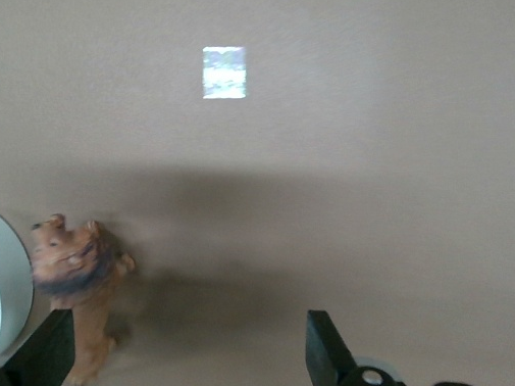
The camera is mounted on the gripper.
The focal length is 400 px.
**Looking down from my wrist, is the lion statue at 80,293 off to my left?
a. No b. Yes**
b. Yes

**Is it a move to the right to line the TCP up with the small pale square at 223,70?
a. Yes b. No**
a. Yes

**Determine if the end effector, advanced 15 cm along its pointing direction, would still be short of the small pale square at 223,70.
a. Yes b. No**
b. No

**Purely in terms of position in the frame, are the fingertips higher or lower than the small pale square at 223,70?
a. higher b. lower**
b. lower

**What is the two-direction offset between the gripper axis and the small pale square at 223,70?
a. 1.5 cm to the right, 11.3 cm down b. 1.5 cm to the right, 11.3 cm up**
b. 1.5 cm to the right, 11.3 cm up

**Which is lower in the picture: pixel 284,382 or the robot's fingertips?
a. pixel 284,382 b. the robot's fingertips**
a. pixel 284,382

